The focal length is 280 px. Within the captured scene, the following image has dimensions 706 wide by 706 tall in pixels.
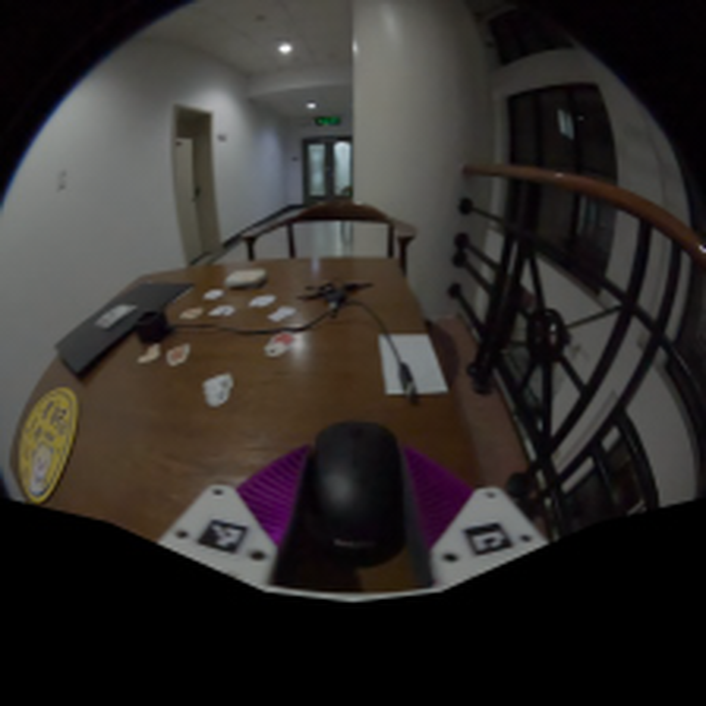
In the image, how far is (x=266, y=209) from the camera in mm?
4678

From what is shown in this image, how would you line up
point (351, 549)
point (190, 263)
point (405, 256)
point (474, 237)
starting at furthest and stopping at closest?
1. point (190, 263)
2. point (474, 237)
3. point (405, 256)
4. point (351, 549)

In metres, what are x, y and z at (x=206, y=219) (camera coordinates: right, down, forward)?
(-1.935, -1.751, 2.941)

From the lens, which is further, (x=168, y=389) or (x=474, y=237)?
(x=474, y=237)

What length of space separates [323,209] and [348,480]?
3.978 ft

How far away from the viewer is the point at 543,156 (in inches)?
80.81

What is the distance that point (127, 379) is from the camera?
0.26 m

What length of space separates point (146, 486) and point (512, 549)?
251 millimetres

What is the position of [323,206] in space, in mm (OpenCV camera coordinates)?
(-136, -650, 1107)

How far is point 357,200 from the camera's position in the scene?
147.9cm

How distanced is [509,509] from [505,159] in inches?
140.41

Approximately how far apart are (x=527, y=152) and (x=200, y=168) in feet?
13.33

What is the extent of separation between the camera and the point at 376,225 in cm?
150.0

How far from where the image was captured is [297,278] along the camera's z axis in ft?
1.61

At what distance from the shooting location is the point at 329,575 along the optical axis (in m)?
0.13

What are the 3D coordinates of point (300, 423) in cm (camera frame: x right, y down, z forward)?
(-4.5, 6.1, 22.8)

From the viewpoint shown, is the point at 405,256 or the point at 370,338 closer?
the point at 370,338

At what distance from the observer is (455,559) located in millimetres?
68

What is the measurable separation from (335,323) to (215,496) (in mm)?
284

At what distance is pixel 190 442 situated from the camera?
0.20 meters

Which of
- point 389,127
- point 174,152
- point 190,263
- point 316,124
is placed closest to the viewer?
point 389,127

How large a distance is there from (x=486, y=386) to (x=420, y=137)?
47.56 inches

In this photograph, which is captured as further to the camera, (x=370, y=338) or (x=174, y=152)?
(x=174, y=152)
